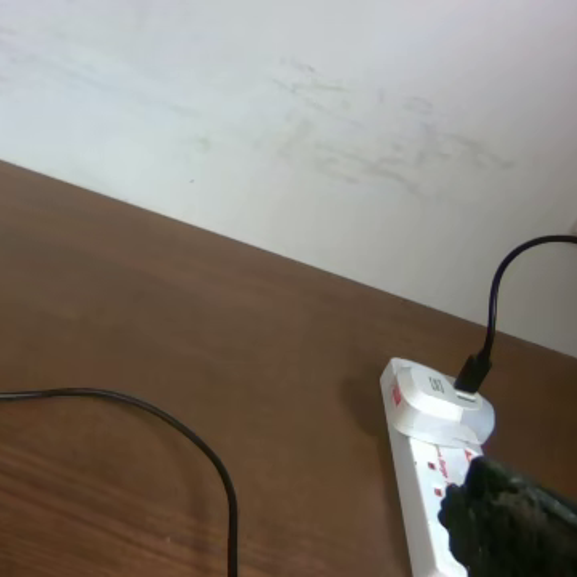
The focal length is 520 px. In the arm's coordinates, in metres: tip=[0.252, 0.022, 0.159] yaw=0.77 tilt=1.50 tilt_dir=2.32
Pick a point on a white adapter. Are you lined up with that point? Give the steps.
White adapter: at (439, 417)
Where the gripper would land if lowered vertically: below the image
Error right in the image ≈ 0.190 m
Error up in the image ≈ 0.200 m
Image right, in the arm's axes = (cos(yaw), sin(yaw)) = (cos(0.77), sin(0.77)) = (0.718, 0.696)
Image up, in the arm's axes = (-sin(yaw), cos(yaw)) = (-0.696, 0.718)
Move = error right * image right + error up * image up = 0.190 * (0.718, 0.696) + 0.200 * (-0.696, 0.718) = (-0.003, 0.276) m
New position = tip + move = (0.252, 0.022) + (-0.003, 0.276) = (0.249, 0.298) m
Distance to move = sqrt((-0.003)^2 + 0.276^2) = 0.276 m
Lined up (within 0.02 m)? 0.276 >= 0.02, so no
